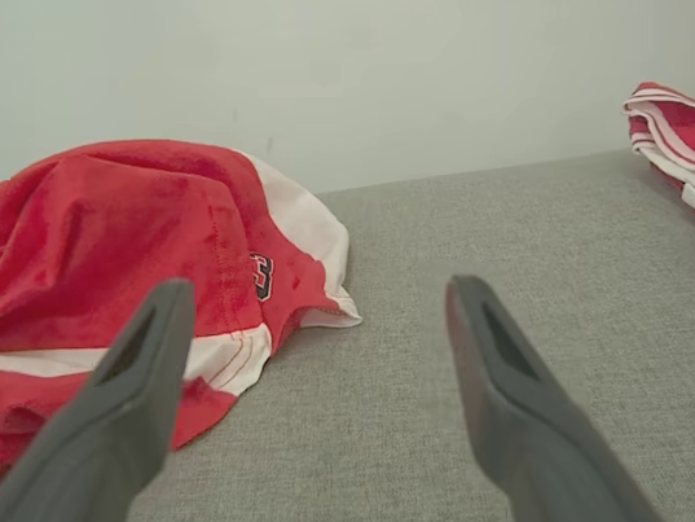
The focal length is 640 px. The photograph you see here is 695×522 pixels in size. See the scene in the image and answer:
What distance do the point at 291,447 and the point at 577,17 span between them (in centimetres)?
49.5

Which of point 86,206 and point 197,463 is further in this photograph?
point 86,206

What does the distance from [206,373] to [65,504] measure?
7.90 inches

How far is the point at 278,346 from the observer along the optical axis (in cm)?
29.3

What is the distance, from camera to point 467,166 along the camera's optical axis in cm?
63.3

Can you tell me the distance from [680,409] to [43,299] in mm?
244

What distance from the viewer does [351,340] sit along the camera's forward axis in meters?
0.289

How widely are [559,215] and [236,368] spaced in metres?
0.208

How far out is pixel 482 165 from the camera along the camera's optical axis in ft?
2.074

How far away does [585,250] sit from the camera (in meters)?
0.326

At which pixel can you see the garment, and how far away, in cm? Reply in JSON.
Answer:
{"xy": [56, 311], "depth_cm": 25.3}

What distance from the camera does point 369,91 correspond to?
2.005 feet

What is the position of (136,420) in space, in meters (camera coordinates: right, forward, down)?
(-0.027, 0.080, 0.020)

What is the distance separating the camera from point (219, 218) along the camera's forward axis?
30.5 centimetres

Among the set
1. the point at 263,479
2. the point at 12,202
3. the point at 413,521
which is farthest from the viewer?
the point at 12,202

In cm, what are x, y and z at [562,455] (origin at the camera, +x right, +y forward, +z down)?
(2.5, 7.4, 2.3)

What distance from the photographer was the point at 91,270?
263mm
